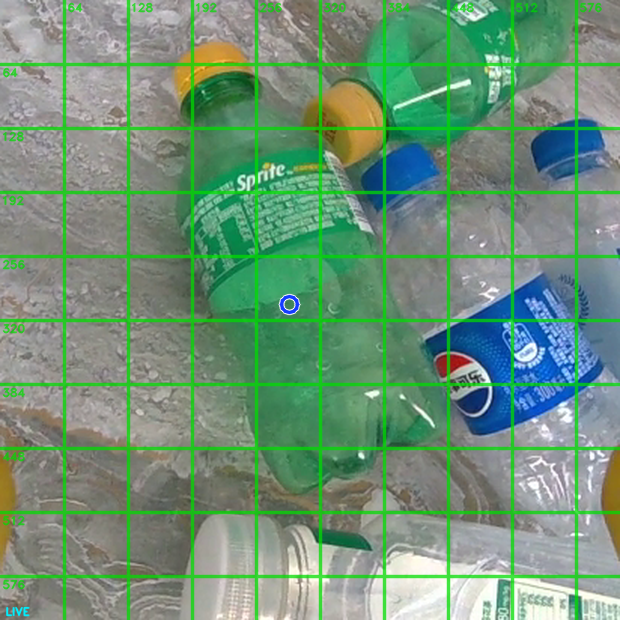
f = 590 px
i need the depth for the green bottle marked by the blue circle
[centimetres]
~17.5 cm
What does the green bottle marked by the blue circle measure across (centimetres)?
~5.7 cm
